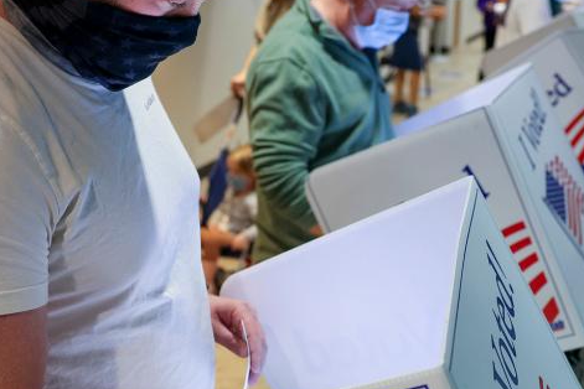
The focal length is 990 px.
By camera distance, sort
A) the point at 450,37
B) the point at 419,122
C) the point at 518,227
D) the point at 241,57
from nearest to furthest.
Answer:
the point at 518,227 < the point at 419,122 < the point at 241,57 < the point at 450,37

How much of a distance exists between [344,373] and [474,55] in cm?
1332

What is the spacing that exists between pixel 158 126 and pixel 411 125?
85 centimetres

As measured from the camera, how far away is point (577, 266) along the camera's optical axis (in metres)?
1.69

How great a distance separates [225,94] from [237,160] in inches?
118

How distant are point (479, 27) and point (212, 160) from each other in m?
11.0

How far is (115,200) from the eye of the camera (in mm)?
1088

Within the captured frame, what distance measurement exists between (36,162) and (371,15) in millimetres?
1314

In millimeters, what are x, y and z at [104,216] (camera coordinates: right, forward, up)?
(-201, 1075, -23)

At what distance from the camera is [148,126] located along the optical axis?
1237 millimetres

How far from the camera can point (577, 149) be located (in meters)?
2.33

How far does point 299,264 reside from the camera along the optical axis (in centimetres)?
118

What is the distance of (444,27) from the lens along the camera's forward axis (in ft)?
44.9

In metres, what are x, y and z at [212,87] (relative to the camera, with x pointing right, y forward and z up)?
(-0.47, 5.90, 0.63)

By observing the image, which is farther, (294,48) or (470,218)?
(294,48)

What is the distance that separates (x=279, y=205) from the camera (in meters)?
2.12

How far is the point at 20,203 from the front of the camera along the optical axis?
95 cm

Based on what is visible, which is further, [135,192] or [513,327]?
[135,192]

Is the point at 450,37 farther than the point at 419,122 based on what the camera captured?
Yes

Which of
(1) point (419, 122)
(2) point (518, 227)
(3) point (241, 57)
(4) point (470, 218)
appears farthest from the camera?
(3) point (241, 57)

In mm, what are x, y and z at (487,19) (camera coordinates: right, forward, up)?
(1956, 9845, 1750)

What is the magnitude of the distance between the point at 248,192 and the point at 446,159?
74.3 inches

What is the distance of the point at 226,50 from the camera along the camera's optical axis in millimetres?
6015
